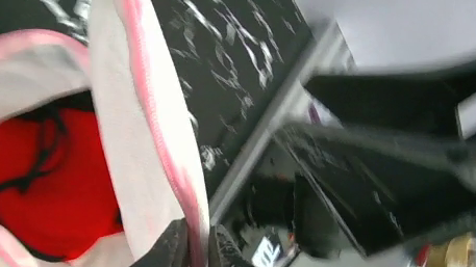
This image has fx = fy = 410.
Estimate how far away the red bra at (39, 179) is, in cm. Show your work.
Real span ≈ 10.1 cm
Edge pixels: (23, 114), (60, 260)
Span in the image = √((60 - 23)² + (260 - 114)²) = 151 px
Depth = focal length · real span / span in the image = 410 · 10.1 / 151 = 27.4 cm
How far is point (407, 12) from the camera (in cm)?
54.8
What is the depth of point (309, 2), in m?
0.596
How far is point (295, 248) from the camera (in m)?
0.573
